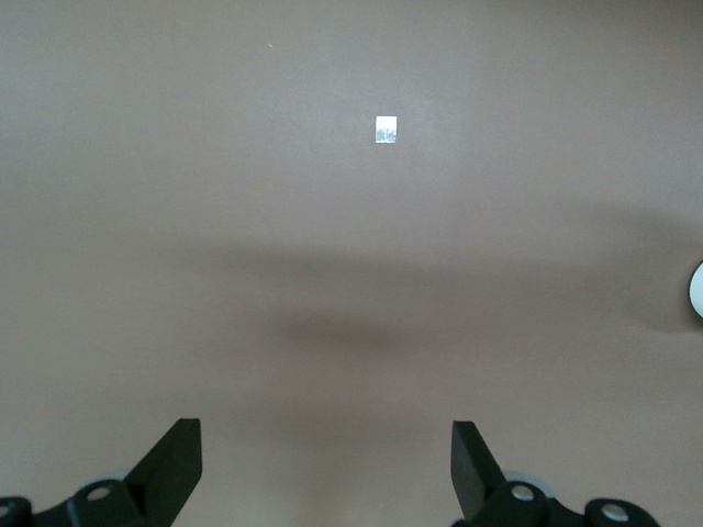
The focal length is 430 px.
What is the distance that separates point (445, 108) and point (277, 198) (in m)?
0.235

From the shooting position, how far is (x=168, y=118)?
518 mm

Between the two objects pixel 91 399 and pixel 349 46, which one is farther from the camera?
pixel 91 399

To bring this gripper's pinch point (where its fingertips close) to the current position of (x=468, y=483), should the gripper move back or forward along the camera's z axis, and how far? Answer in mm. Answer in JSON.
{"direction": "back", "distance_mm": 38}

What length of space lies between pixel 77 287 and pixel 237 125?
30.2cm

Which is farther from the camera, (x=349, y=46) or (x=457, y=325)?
(x=457, y=325)

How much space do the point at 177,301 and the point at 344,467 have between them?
330 mm

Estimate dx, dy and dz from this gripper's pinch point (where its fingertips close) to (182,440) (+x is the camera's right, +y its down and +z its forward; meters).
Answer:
(-0.045, -0.007, -0.029)

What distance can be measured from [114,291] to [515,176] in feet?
1.770

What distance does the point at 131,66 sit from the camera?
50.8 cm

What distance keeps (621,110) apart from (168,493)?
0.606 m

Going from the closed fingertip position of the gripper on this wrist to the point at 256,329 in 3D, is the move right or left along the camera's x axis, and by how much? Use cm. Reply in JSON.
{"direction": "left", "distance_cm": 12.1}

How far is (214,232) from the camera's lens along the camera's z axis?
544mm

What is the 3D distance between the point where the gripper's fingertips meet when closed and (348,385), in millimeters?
432

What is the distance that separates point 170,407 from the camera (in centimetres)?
59.1

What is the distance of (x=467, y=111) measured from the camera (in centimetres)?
51.7

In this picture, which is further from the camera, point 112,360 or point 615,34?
point 112,360

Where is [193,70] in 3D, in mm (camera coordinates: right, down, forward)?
(-194, -238, 509)

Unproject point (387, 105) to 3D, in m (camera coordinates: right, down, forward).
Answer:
(0.039, -0.198, 0.517)

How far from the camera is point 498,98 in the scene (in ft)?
1.688

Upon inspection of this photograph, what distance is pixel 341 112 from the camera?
51.8 cm

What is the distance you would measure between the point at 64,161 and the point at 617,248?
2.342ft

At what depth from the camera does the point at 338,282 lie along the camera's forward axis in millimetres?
560

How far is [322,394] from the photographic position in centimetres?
58.7

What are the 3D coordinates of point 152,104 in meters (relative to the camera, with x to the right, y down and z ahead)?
(-0.247, -0.199, 0.515)
